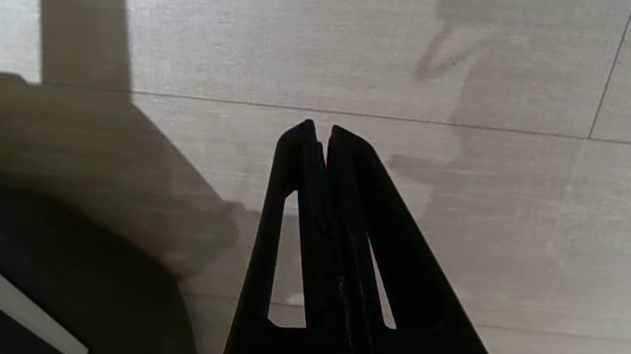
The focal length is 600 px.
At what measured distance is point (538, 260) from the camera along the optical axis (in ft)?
1.782

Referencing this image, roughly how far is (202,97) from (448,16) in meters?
0.198

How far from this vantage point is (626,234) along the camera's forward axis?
52.7cm

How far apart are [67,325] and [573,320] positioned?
45.2 cm

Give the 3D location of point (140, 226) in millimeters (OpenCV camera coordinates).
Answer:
(-159, 45, 534)

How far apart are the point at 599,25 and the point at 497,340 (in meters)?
0.309

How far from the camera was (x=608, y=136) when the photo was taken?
48.2 cm

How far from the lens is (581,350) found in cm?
59.3

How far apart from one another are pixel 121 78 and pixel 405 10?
22.7cm

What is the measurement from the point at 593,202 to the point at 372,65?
0.222m

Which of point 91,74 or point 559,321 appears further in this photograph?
point 559,321

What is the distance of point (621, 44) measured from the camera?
17.55 inches

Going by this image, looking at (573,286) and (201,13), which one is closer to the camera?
(201,13)

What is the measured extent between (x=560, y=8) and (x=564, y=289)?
0.851 feet

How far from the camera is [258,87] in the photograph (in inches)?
18.46

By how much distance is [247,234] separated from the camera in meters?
0.536

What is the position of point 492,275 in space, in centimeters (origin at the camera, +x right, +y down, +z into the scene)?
(15.8, 8.9, 55.1)

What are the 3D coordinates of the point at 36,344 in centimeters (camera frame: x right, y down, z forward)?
(-15.3, 9.2, 31.9)

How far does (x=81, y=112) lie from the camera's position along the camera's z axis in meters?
0.481

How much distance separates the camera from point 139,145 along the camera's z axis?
1.625 ft

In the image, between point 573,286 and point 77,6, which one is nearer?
point 77,6
